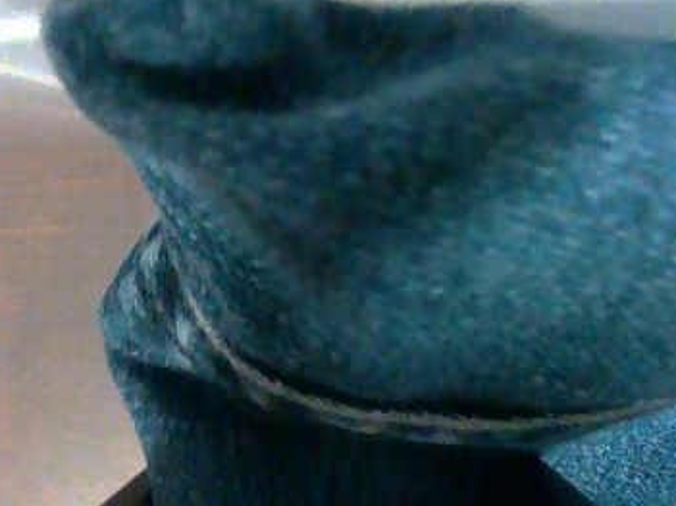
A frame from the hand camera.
Prompt: is the spot at (538,483) nearer to camera compared to the spot at (54,331)
Format: JSON
Response: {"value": true}

Prompt: The spot at (126,183) is less than 10 cm from camera, true? Format: JSON
Response: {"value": false}

Prompt: From the spot at (54,331), how far is the spot at (139,197), in cm? Format: JSON
Response: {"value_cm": 6.8}

Prompt: What is the distance between the camera and the spot at (52,122), in cm? Format: JSON
Response: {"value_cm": 23.1}

Prompt: Depth of the spot at (52,129) from the viewer, in cm? Format: JSON
Response: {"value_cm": 23.1}

Prompt: I want to know how far the spot at (83,293) is from the camera. In cm, please. Format: JSON
Response: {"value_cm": 23.5}

